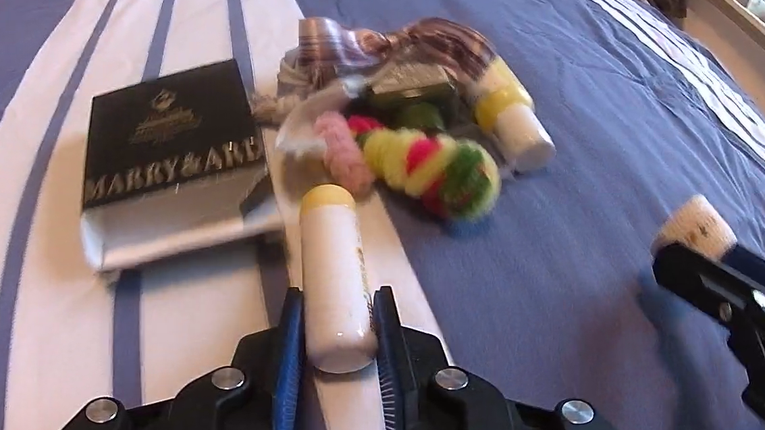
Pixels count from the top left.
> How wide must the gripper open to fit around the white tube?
1.9 centimetres
